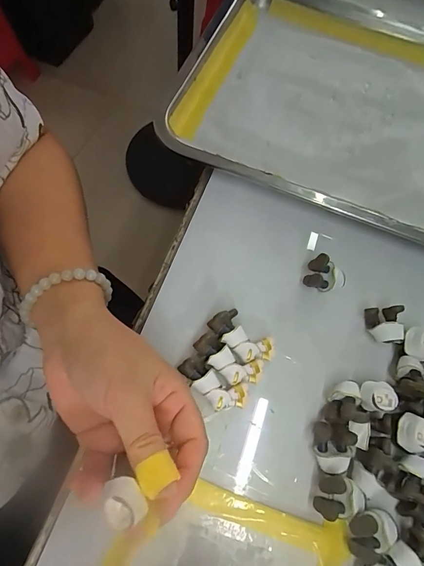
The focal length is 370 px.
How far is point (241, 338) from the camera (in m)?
0.25
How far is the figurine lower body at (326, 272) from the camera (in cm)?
27.8
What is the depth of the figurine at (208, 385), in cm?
24.5
